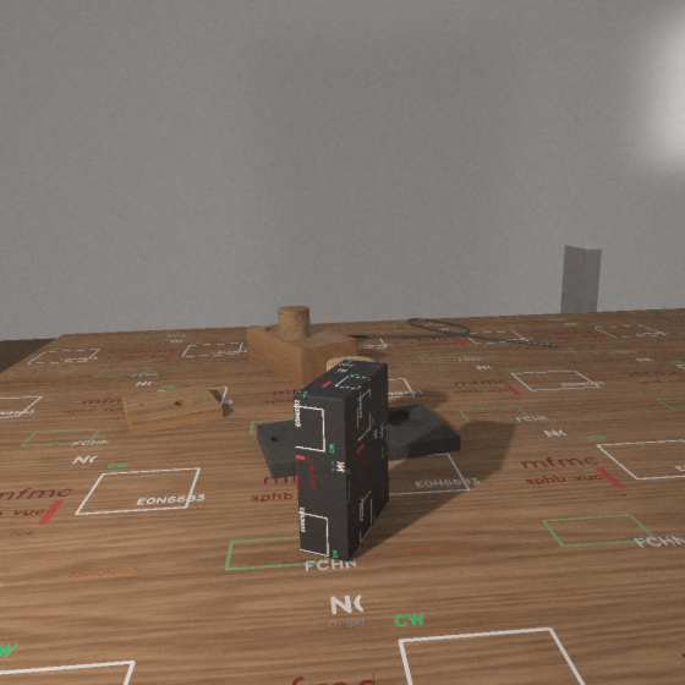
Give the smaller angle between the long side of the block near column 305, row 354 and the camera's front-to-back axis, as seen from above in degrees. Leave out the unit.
35

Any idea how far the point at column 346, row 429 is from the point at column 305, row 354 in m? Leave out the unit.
0.277

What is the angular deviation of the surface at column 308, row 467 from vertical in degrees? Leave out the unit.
0

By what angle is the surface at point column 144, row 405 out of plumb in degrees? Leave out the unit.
90

